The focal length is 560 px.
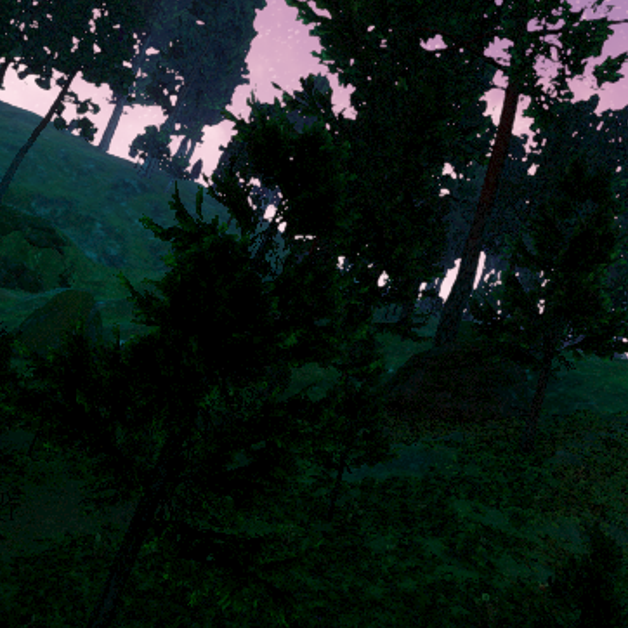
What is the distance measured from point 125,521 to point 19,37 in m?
64.8

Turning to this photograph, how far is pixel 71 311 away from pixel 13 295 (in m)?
12.9

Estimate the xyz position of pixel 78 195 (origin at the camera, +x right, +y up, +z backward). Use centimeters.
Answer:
(-3304, 1750, -8248)

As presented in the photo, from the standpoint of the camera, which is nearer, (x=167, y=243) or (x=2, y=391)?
(x=2, y=391)

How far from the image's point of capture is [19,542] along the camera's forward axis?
20.5 meters

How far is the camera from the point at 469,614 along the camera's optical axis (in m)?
14.2

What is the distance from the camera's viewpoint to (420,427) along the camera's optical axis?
1373 inches

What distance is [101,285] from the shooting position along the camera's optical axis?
2677 inches

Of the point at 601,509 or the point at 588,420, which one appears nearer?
the point at 601,509

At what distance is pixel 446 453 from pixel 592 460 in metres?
7.86

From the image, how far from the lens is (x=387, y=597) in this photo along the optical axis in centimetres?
1488

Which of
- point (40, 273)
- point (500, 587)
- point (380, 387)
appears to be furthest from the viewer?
point (40, 273)

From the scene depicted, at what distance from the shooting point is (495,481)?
25212 mm

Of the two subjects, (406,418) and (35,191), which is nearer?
(406,418)

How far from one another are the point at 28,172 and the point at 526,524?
8231cm

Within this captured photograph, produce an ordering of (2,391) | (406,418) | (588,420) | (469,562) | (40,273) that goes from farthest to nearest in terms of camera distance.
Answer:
(40,273), (406,418), (588,420), (469,562), (2,391)

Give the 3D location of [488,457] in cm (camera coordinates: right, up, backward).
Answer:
(865, -686, -2744)

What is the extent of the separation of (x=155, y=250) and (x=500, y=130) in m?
55.2

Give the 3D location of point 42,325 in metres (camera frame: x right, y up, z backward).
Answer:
(-17.96, -0.41, -40.44)

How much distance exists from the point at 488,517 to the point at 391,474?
5998 millimetres

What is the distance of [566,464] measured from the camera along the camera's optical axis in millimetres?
27386

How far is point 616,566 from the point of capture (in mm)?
10893

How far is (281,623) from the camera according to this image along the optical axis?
9960 mm
